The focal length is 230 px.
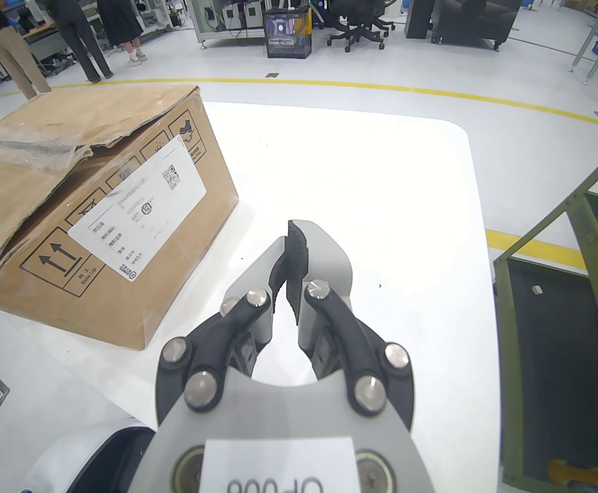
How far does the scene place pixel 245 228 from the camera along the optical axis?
31.9cm

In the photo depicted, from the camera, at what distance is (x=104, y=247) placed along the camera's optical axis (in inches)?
6.94

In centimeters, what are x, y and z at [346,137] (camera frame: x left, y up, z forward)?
(-10.9, 19.3, 41.9)

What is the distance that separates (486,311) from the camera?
0.735ft

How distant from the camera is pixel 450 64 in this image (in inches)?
82.08

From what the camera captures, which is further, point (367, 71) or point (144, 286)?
point (367, 71)

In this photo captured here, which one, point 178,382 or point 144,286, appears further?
point 144,286

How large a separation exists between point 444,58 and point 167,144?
3242 mm

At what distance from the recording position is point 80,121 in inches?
8.10

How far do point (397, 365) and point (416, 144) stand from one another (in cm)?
43.1

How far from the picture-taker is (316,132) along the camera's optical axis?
439mm

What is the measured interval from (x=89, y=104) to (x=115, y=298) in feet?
0.70

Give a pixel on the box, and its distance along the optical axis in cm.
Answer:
(94, 196), 16.0 cm

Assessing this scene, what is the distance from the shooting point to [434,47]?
2.39 m

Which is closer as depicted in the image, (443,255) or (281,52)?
(443,255)

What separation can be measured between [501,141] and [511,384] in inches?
60.15

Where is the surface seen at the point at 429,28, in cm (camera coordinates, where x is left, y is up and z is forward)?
(-180.5, 270.8, 258.8)

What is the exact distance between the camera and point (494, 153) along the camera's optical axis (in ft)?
4.22
